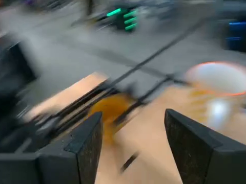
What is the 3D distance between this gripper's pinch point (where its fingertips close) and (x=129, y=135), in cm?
21.0

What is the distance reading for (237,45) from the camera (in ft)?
7.89

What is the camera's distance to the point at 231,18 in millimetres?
2344

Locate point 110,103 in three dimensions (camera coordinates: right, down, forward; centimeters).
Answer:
(-3.5, 3.1, 47.3)

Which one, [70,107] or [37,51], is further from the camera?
[37,51]

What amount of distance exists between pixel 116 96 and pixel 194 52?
2428 mm

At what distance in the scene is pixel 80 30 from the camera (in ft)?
12.39

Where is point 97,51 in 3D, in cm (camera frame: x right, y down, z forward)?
(-44.5, -70.0, 288.9)

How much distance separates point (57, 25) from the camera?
4.20m

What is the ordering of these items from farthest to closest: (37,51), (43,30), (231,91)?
(43,30), (37,51), (231,91)

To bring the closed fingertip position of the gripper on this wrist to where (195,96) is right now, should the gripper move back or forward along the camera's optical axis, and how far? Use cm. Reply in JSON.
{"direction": "forward", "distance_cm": 15.9}

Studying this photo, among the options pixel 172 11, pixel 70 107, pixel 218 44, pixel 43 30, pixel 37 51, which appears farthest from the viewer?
pixel 43 30

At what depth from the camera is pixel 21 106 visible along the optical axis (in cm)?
28.7

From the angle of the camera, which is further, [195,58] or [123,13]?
[123,13]

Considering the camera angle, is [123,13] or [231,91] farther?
[123,13]

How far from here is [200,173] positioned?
7.4 centimetres

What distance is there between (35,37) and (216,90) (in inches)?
168.44

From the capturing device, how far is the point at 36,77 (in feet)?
7.79

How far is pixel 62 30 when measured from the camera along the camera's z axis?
12.723ft

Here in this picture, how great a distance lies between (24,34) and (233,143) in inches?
180.58

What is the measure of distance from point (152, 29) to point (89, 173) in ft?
11.90

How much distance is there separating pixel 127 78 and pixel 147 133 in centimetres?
190.0

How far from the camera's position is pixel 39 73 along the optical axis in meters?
2.49

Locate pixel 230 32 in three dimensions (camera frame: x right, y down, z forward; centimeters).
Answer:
(152.5, -83.7, 240.2)

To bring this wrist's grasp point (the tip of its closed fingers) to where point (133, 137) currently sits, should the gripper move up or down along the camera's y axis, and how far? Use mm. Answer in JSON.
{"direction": "down", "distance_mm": 65}

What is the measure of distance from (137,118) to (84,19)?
4.27 m

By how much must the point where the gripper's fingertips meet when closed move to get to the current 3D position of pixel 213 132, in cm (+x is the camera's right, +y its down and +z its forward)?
(3.5, 0.0, -3.2)
